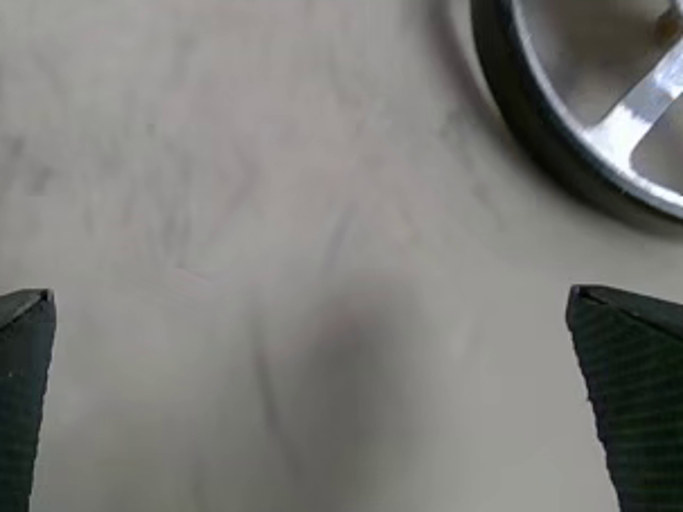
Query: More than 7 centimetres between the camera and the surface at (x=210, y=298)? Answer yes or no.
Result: yes
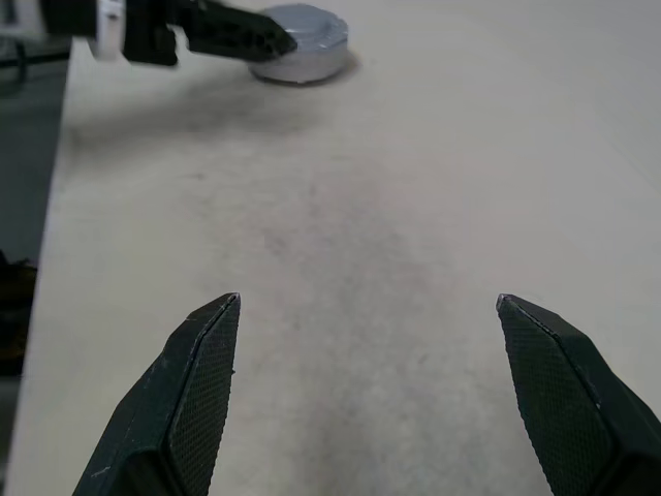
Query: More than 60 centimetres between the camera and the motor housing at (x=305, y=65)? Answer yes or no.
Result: no
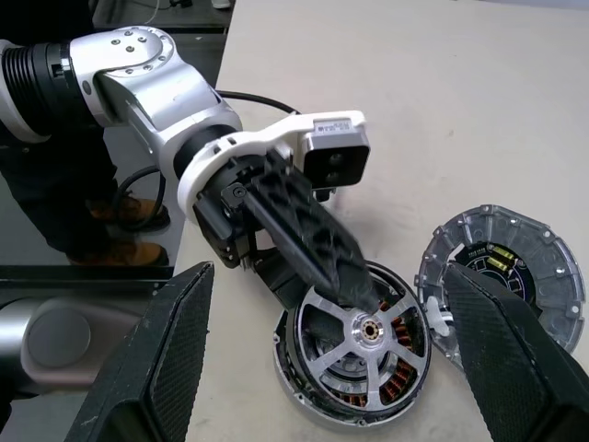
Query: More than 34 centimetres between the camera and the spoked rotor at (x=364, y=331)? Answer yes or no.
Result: no
